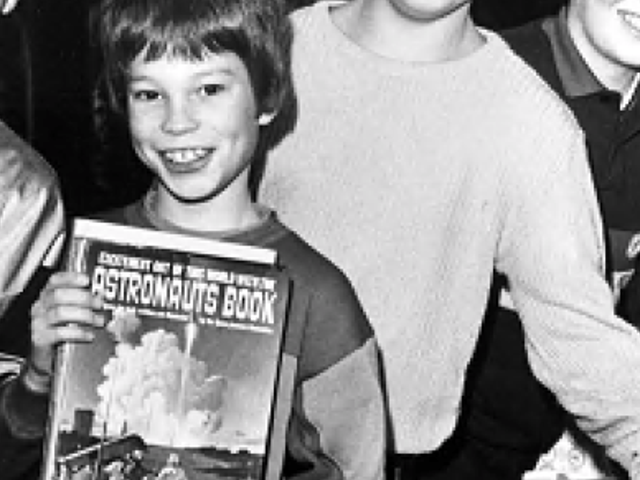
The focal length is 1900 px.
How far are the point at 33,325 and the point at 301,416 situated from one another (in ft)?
1.12

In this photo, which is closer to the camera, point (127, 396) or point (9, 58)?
point (127, 396)

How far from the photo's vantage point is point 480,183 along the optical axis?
8.52 feet

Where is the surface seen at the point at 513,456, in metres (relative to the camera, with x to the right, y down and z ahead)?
(0.33, 0.37, 3.25)

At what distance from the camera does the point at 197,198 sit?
2.28 metres

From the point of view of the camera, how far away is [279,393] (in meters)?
2.21

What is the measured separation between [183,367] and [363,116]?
24.3 inches

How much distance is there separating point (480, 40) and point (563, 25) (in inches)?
15.6

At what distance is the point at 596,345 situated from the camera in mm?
2611

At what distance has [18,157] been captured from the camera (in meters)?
2.30

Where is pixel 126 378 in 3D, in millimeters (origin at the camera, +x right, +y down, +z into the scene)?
(-218, 156, 2127)

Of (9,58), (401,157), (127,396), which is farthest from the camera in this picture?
(9,58)

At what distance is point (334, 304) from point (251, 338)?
0.16 m

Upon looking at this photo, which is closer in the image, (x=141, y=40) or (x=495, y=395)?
(x=141, y=40)

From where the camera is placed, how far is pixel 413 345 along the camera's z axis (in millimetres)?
2643

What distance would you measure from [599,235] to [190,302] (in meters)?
0.76

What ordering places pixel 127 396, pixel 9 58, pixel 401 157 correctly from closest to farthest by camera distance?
1. pixel 127 396
2. pixel 401 157
3. pixel 9 58

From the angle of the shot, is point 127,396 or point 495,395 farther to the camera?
point 495,395

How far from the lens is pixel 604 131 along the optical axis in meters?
3.03

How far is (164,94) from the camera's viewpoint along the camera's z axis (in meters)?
2.25

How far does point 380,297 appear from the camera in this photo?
2.62 metres

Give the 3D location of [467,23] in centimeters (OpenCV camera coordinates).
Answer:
(21, -30, 268)

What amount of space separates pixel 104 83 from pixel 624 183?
1.04 metres
